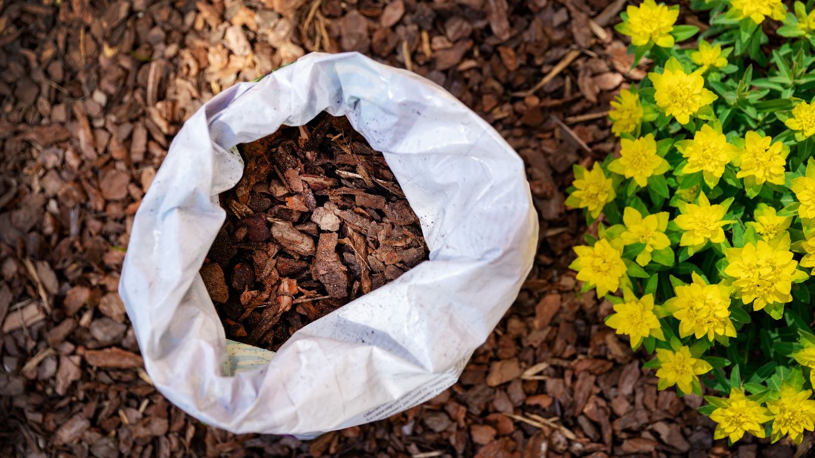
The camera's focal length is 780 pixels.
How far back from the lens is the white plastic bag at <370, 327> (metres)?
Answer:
0.701
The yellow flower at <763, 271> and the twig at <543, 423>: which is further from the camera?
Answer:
twig
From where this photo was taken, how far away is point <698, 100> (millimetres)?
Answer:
709
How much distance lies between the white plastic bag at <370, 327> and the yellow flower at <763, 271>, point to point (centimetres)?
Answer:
34.4
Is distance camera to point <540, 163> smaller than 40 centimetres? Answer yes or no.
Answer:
No.
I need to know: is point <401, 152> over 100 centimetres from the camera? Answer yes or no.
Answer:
No.
